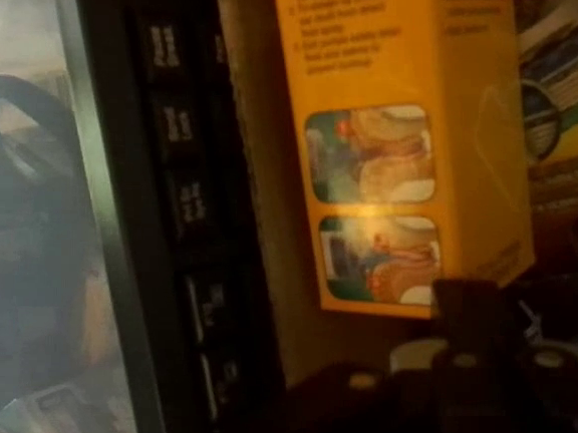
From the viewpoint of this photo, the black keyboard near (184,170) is 17.7 cm away.
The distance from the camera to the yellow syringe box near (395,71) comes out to 16.3 cm.
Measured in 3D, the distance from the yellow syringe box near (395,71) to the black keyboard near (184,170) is 5.5 cm.
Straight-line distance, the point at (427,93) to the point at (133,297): 8.2 cm.
